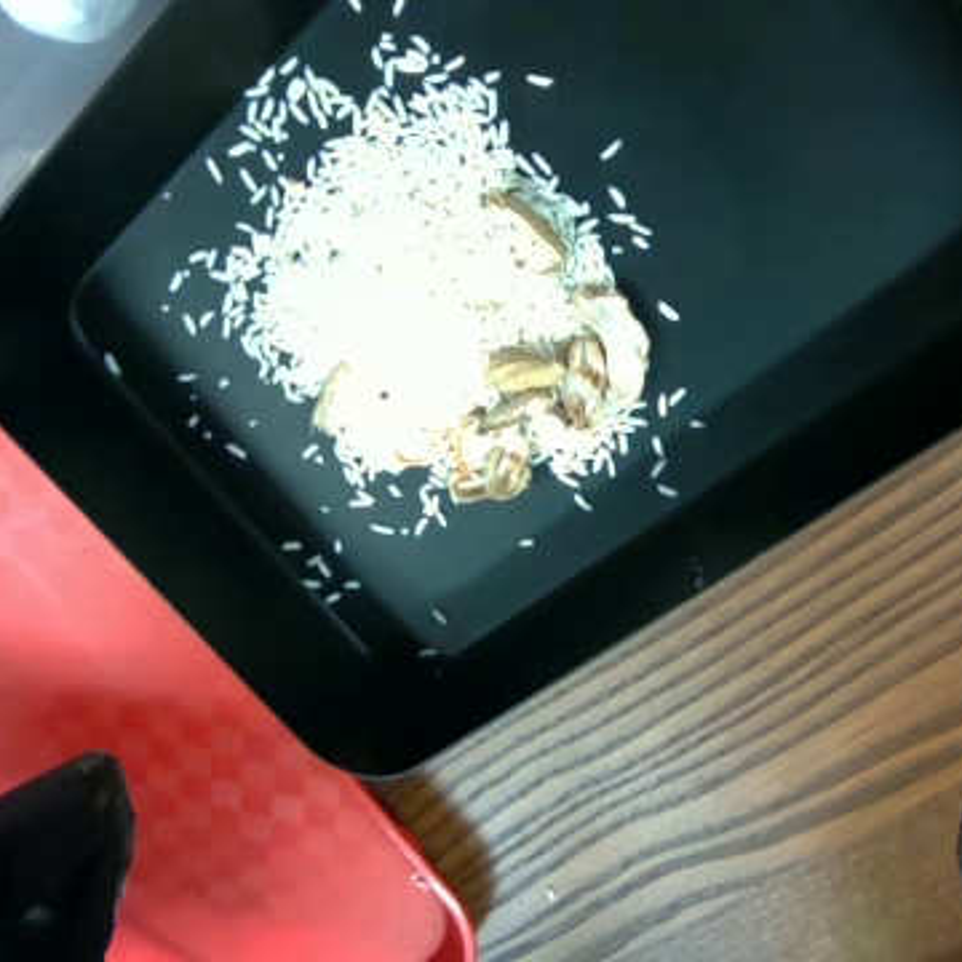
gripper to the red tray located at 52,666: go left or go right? The red tray located at 52,666? left.
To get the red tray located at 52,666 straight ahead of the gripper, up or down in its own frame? Move the gripper down.
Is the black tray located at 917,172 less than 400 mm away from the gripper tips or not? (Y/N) Y
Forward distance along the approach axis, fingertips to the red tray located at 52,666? About 18.7 cm along the axis.
